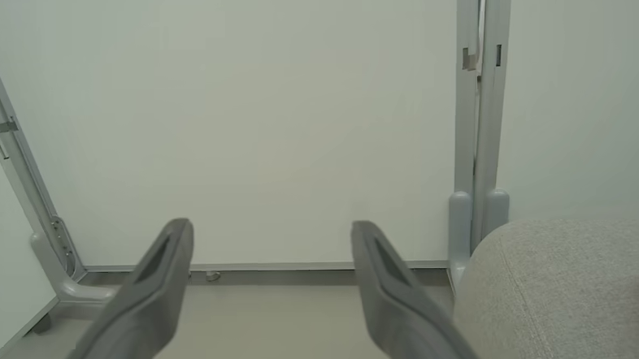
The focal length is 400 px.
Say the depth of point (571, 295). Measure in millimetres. It's roughly 372 mm from the lens.
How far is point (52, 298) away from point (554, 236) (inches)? approx 39.8 in
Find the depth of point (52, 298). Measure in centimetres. The camera is 87.1 cm from point (52, 298).
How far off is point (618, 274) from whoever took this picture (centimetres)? Approximately 37.4 cm.
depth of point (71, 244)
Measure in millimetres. 984 mm from the camera.
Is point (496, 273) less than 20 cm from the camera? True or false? false
